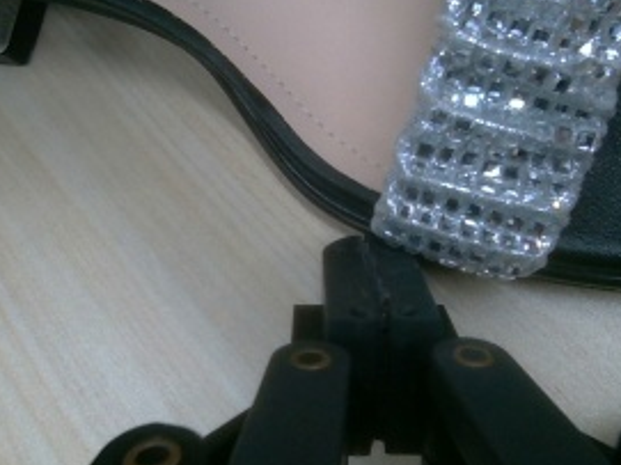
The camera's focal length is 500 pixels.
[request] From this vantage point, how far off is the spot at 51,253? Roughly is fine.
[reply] 13 centimeters
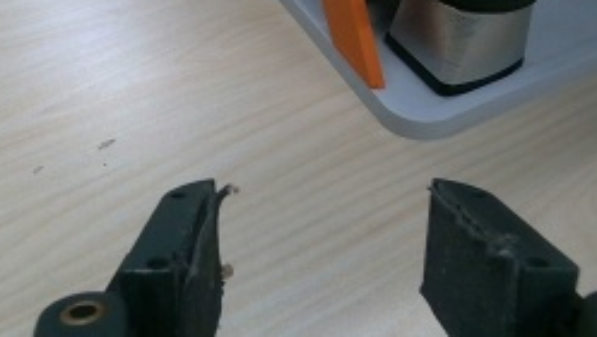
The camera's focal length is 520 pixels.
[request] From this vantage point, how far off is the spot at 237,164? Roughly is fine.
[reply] 24 centimeters
